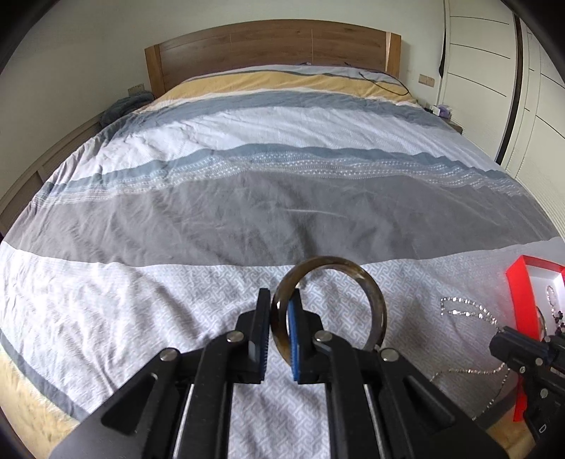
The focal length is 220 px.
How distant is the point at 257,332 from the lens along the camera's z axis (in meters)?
0.084

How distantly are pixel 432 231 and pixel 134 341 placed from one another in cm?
33.6

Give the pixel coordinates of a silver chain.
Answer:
(466,311)

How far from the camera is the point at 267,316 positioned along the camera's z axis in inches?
3.87

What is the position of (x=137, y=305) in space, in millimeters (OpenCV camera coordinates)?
(-132, 64, 163)

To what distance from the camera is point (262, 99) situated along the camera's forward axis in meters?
0.704

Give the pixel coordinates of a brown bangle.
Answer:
[353,272]

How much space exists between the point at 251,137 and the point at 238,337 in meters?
0.410

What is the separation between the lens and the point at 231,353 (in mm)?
73

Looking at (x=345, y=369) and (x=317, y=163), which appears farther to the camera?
(x=317, y=163)

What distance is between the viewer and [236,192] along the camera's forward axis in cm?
27.0

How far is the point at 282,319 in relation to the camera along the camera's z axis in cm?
10.9

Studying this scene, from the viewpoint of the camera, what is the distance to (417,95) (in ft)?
4.051

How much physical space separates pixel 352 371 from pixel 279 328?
0.053m

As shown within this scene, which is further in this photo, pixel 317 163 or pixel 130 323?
pixel 317 163

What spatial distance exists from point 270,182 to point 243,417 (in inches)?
10.24

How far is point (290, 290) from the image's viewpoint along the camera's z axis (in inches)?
4.59

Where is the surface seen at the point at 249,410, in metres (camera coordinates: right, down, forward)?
(-0.021, 0.118, 0.113)

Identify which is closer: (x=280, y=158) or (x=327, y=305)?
(x=327, y=305)

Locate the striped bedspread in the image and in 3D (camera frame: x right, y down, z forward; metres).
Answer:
(247, 212), at (-0.036, -0.029, 0.244)

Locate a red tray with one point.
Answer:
(517,293)
